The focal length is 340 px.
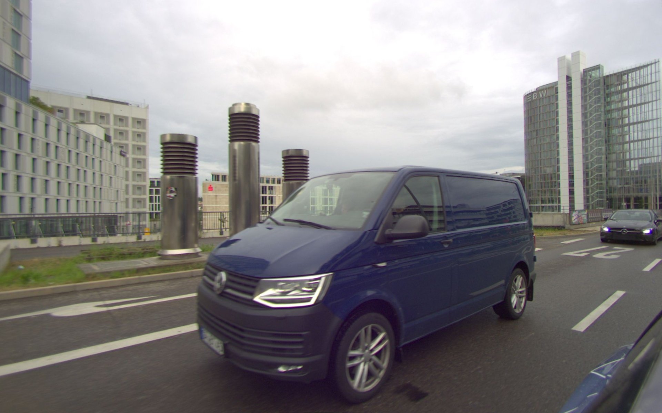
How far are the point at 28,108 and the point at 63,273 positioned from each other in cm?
5991

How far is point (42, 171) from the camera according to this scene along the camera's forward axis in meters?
53.4

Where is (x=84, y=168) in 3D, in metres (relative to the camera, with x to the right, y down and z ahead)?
(-47.44, -6.43, 67.02)

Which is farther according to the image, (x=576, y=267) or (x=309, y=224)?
(x=576, y=267)

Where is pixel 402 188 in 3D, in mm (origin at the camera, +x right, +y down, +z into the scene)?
(693, -126, 3138)

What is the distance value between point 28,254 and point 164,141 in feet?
24.6

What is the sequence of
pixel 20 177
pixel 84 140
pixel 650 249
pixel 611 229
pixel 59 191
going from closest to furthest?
pixel 650 249 < pixel 611 229 < pixel 20 177 < pixel 59 191 < pixel 84 140

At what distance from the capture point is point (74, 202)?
63.2 m

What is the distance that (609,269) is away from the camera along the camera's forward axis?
26.6 ft

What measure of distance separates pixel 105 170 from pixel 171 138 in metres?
82.1

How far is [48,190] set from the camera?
5528 centimetres

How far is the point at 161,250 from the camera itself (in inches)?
333

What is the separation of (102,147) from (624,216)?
87623mm

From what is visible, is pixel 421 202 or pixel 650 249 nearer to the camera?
pixel 421 202

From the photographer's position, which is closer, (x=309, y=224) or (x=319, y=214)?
(x=309, y=224)

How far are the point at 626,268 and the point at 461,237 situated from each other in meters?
7.32

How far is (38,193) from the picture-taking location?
172 ft

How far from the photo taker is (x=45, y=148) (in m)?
54.7

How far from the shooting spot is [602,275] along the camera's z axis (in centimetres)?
737

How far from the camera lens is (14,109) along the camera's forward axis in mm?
47228

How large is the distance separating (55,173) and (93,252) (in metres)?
61.8

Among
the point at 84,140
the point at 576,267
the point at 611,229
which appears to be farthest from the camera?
the point at 84,140

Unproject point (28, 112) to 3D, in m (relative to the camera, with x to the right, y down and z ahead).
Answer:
(-43.83, -12.76, 50.34)
